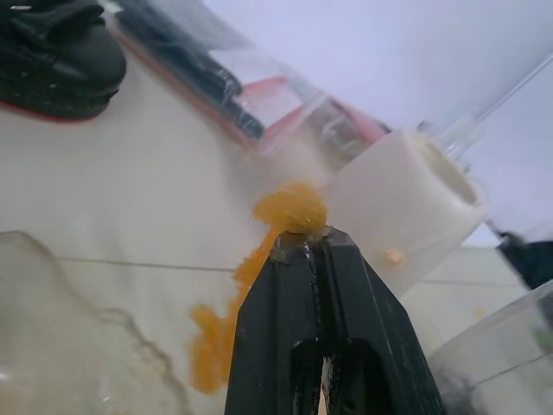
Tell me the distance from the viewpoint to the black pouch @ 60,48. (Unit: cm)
24.6

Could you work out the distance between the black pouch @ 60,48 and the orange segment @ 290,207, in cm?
25.4

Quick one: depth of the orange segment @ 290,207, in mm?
90

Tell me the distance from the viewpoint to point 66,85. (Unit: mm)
256

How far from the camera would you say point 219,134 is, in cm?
40.5

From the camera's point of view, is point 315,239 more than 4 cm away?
Yes.

